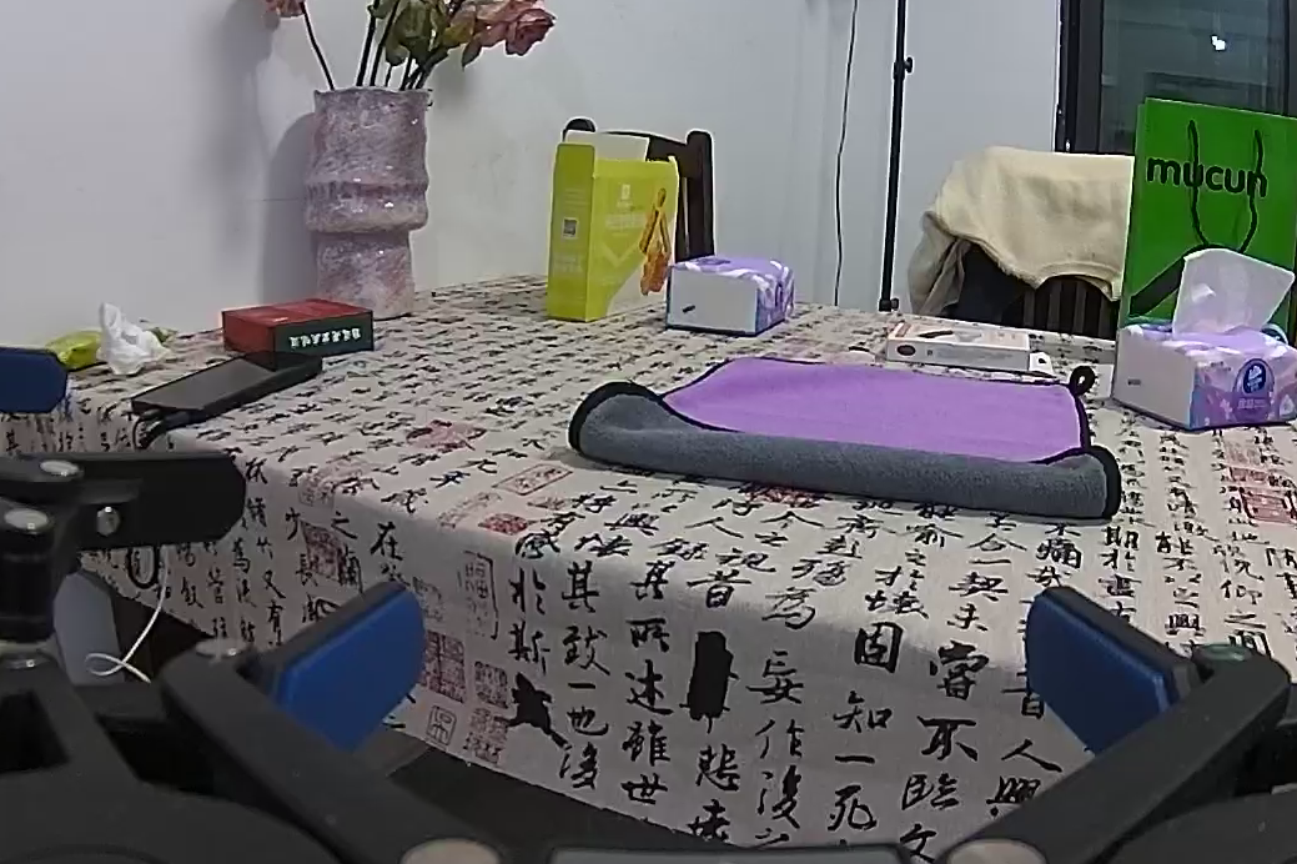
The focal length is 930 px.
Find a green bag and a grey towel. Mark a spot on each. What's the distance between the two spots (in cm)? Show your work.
Green bag: pixel (1213, 174), depth ≈ 80.3 cm
Grey towel: pixel (624, 422), depth ≈ 51.3 cm
Gap in the image plane ≈ 57.4 cm
Depth gap = 80.3 - 51.3 = 29.0 cm
Distance = √(gap in the image plane² + depth gap²) = √(57.4² + 29.0²) = 64.3 cm
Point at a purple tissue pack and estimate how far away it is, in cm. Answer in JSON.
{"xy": [714, 292], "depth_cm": 91.4}
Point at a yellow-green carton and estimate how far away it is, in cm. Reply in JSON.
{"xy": [611, 197], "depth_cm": 95.2}
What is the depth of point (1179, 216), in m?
0.827
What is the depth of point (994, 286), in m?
1.721
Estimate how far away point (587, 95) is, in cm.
140.4
